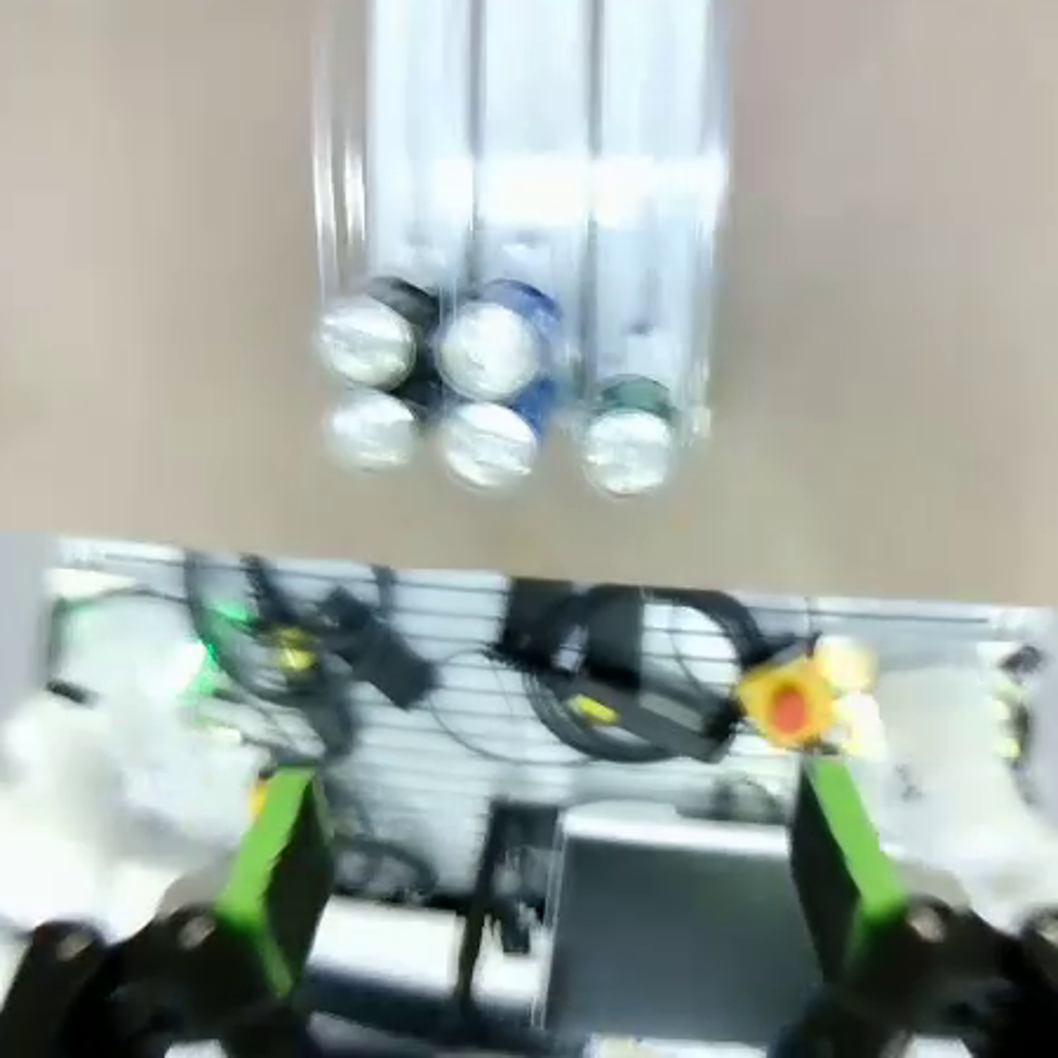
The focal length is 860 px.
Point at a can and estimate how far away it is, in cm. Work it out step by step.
Location: (501, 339)
Edge pixels: (466, 301), (532, 381)
Span in the image = √((532 - 466)² + (381 - 301)²) = 104 px
True span ≈ 5.4 cm
Distance = focal length × true span / span in the image = 860 × 5.4 / 104 = 44.7 cm
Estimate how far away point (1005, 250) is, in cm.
51.3
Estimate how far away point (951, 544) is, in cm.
60.2
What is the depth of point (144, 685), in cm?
76.7
